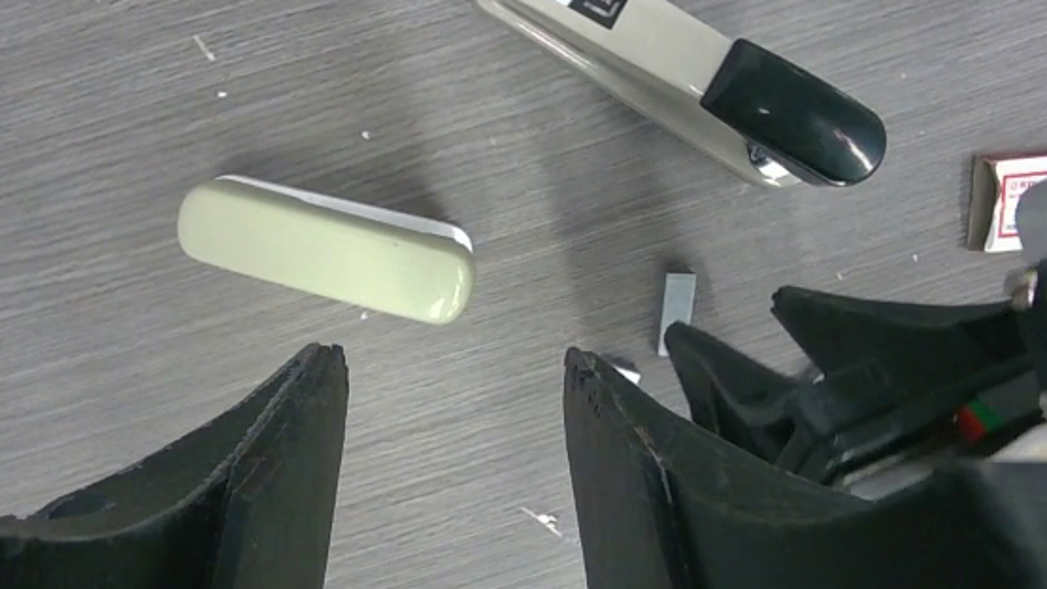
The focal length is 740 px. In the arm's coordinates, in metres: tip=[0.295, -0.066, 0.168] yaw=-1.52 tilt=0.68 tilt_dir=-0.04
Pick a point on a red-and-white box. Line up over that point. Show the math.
Red-and-white box: pixel (1000, 176)
Where the gripper would land: (431, 264)
Error right in the picture ≈ 0.236 m
Error up in the picture ≈ 0.026 m
Picture right, in the arm's axes = (cos(yaw), sin(yaw)) = (cos(-1.52), sin(-1.52)) = (0.051, -0.999)
Picture up, in the arm's axes = (-sin(yaw), cos(yaw)) = (0.999, 0.051)
Move = error right × picture right + error up × picture up = 0.236 × (0.051, -0.999) + 0.026 × (0.999, 0.051) = (0.038, -0.234) m
Goal = tip + move = (0.295, -0.066) + (0.038, -0.234) = (0.333, -0.300) m
Length of the move = √(0.038² + (-0.234)²) = 0.237 m
Lined up already (within 0.02 m)? 0.237 ≥ 0.02, so no
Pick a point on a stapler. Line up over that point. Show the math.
Stapler: pixel (753, 110)
Where the gripper would land: (431, 264)
Error right in the picture ≈ 0.106 m
Error up in the picture ≈ 0.051 m
Picture right, in the arm's axes = (cos(yaw), sin(yaw)) = (cos(-1.52), sin(-1.52)) = (0.051, -0.999)
Picture up, in the arm's axes = (-sin(yaw), cos(yaw)) = (0.999, 0.051)
Move = error right × picture right + error up × picture up = 0.106 × (0.051, -0.999) + 0.051 × (0.999, 0.051) = (0.056, -0.103) m
Goal = tip + move = (0.295, -0.066) + (0.056, -0.103) = (0.351, -0.169) m
Length of the move = √(0.056² + (-0.103)²) = 0.117 m
Lined up already (within 0.02 m)? 0.117 ≥ 0.02, so no
